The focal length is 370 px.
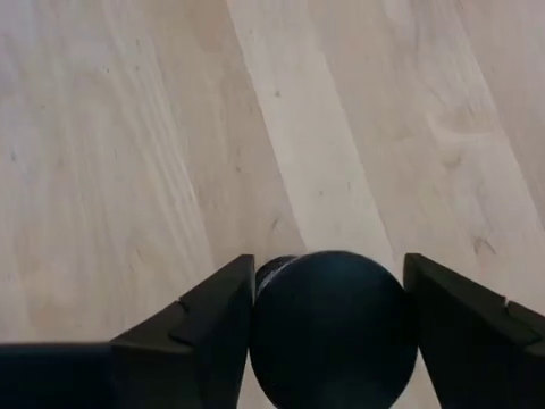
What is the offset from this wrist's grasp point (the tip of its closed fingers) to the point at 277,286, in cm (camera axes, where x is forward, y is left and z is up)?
(-1.6, 1.5, -0.2)

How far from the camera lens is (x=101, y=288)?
0.19 m

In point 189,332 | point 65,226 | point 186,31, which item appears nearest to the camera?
point 189,332

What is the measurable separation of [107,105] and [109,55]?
0.097 ft

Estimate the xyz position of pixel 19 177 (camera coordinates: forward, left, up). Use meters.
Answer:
(0.195, 0.130, 0.014)

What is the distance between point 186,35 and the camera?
0.21 metres

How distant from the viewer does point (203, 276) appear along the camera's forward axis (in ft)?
0.63

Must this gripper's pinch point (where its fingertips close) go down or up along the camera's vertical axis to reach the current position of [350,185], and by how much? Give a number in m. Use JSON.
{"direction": "up", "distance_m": 0.029}

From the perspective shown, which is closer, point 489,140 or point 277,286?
point 277,286

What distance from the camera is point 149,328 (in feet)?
0.21

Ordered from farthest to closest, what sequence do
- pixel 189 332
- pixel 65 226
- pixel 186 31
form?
pixel 186 31
pixel 65 226
pixel 189 332

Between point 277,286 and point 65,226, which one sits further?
point 65,226

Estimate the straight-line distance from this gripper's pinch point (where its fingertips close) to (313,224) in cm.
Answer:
9.1

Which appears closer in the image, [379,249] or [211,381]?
[211,381]

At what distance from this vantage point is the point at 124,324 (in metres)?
0.19

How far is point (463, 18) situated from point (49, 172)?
0.26 m

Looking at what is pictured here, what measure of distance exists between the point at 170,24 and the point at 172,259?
0.13m

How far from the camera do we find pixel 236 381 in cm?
8.3

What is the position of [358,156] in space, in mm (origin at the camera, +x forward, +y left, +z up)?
(207, -49, 27)

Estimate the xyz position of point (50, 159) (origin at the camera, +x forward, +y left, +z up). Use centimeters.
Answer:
(19.7, 11.6, 2.3)

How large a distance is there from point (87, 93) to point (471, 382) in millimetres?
216

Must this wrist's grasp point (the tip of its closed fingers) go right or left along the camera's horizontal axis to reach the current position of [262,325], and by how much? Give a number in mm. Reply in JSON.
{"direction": "left", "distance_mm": 19}

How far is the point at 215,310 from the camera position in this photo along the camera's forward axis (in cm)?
7.1

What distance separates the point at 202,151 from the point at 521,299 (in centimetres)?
19.7

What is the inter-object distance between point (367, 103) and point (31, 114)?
18.4 centimetres

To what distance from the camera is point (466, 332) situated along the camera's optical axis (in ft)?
0.23

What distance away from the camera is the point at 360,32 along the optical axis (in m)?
0.22
